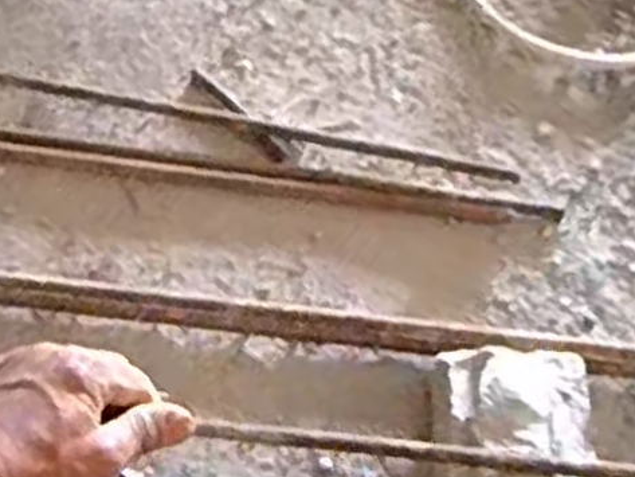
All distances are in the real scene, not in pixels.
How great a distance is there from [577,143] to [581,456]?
0.25 meters

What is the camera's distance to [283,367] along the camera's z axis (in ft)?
2.17

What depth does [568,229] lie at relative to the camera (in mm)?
724

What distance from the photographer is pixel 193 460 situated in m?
0.62

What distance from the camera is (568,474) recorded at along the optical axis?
22.43 inches

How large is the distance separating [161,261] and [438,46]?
0.843ft

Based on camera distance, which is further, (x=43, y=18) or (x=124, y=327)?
(x=43, y=18)

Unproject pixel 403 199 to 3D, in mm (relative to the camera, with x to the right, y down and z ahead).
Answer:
(55, -25, 715)

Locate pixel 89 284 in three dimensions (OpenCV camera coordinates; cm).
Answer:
(-14.3, 2.9, 66.0)

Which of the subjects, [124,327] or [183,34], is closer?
[124,327]

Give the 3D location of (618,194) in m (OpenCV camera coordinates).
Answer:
(0.195, -0.029, 0.738)

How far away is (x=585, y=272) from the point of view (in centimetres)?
71.2

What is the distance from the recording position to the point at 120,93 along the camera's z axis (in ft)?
2.39

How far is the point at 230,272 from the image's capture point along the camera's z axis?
68.3cm

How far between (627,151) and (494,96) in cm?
9.4

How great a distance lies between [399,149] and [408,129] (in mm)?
22

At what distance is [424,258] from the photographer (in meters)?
0.70

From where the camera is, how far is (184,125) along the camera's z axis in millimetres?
722

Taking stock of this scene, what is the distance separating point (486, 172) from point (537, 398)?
18.9 cm

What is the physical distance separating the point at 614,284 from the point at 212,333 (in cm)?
25.7
